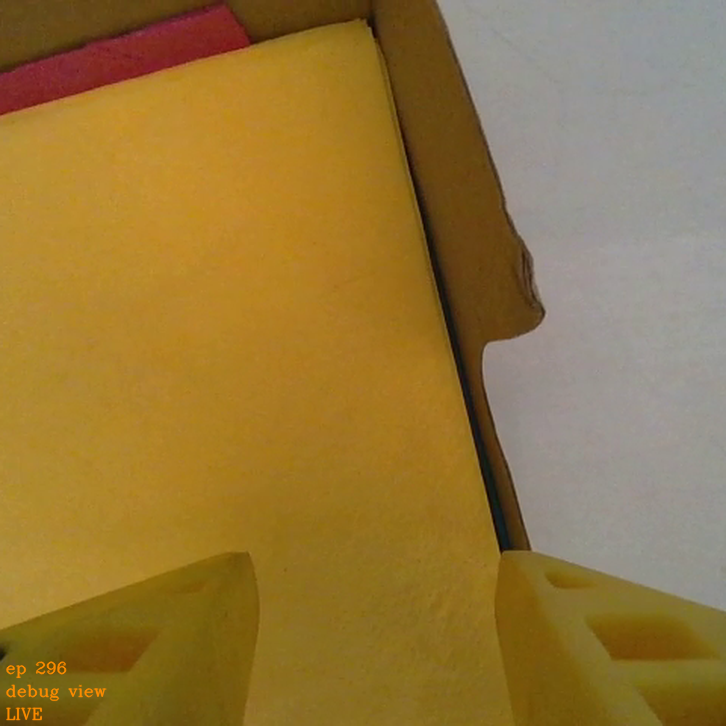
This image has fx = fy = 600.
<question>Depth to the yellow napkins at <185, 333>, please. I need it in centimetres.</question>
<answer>approx. 11.1 cm</answer>
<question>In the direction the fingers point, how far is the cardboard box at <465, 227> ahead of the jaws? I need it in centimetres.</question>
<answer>approx. 2.2 cm</answer>
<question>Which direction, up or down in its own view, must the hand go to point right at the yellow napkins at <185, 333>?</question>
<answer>up</answer>
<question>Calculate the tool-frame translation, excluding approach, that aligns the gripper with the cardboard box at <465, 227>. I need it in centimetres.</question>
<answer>1.3 cm right, then 5.1 cm up</answer>
